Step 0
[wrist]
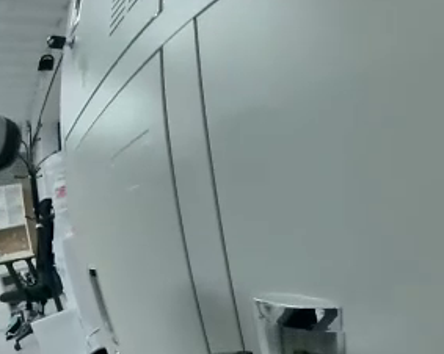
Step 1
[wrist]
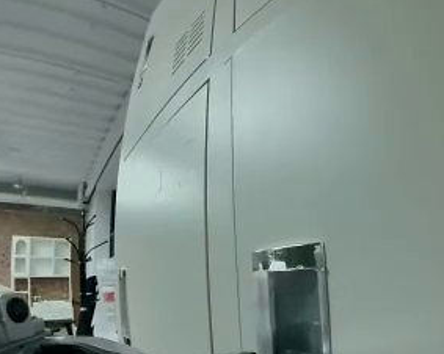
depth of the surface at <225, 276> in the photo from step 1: 5.0 inches
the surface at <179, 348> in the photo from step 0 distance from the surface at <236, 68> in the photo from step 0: 7.1 inches
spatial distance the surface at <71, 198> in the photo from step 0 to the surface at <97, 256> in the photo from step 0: 4.4 inches
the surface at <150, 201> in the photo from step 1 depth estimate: 10.1 inches
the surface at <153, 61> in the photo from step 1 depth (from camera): 15.8 inches
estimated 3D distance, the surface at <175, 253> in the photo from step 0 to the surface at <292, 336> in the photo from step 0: 3.3 inches
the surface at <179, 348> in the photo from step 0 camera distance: 5.7 inches
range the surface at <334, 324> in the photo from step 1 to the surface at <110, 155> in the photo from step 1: 126.5 inches
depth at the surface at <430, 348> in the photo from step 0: 1.7 inches
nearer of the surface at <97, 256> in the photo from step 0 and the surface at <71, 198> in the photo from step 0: the surface at <97, 256> in the photo from step 0
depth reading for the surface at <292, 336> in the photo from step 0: 3.2 inches
